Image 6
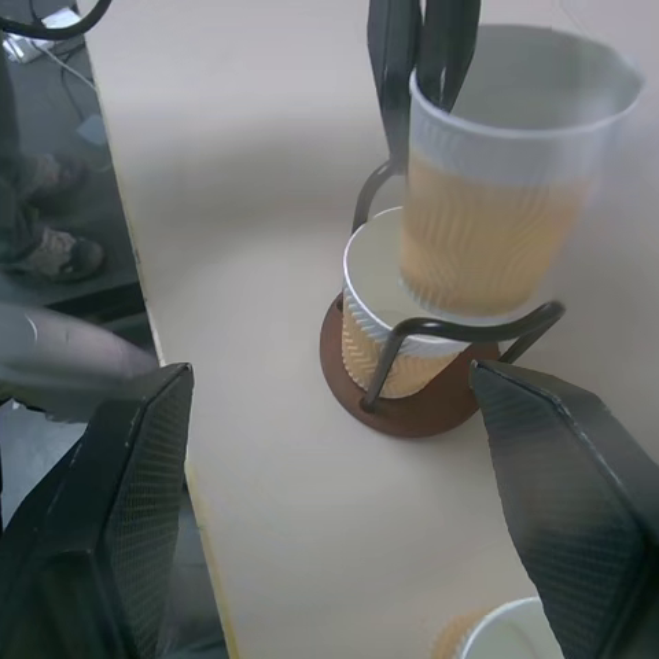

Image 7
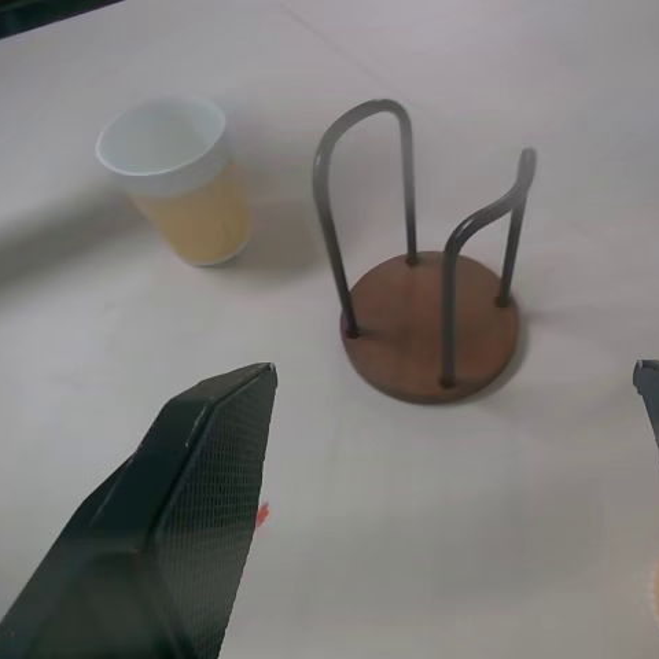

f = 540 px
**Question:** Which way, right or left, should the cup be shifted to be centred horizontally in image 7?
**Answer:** right

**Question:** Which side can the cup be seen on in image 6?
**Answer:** right

